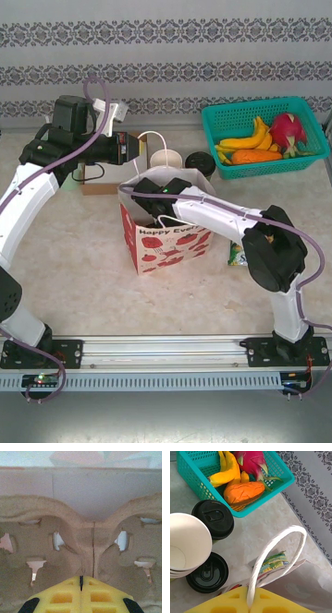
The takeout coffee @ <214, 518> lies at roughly 34 cm from the camera.
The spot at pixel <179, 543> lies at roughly 33 cm from the camera.
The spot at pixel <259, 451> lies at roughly 58 cm from the camera.
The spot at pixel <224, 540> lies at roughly 48 cm from the camera.
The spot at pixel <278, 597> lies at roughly 8 cm from the camera.
